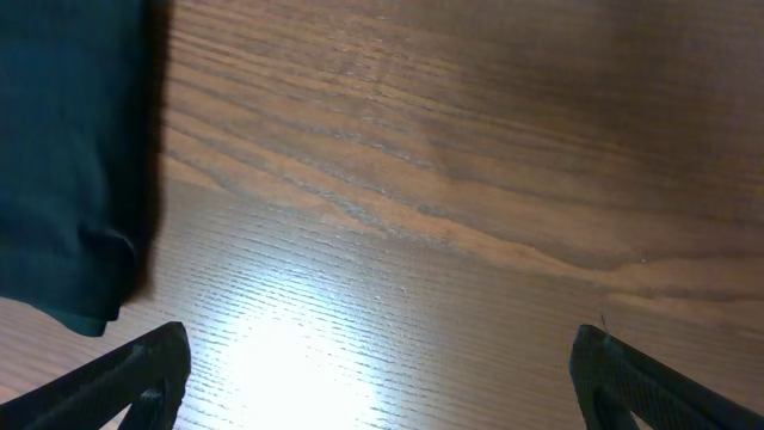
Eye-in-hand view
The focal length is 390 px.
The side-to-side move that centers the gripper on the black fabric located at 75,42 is 19.7 cm left.
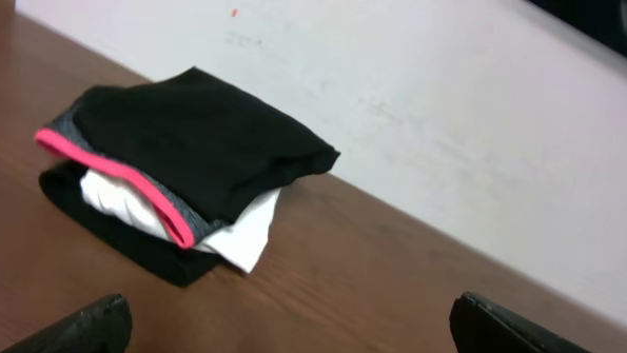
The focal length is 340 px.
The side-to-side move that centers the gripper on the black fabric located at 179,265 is 9.6 cm left.
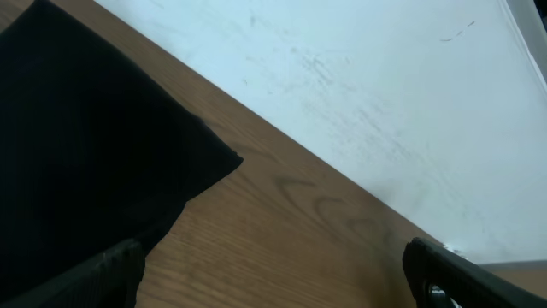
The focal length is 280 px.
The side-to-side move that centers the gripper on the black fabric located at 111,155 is 14.4 cm left.
